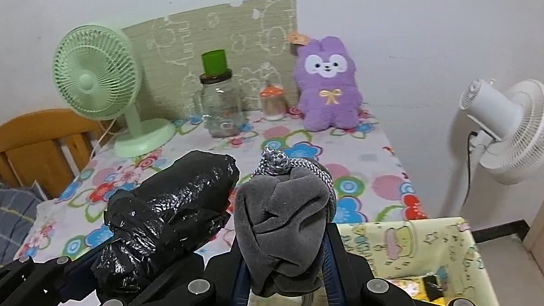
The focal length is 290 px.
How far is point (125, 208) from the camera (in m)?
0.119
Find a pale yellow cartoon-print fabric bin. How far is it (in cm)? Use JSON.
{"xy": [401, 248], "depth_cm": 24.4}
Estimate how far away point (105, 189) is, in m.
0.498
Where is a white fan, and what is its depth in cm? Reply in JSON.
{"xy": [520, 120], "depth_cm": 50.9}
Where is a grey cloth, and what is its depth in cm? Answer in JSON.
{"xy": [282, 211], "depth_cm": 9.0}
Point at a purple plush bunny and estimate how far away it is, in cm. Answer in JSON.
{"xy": [323, 72], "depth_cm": 57.8}
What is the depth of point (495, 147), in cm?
57.8
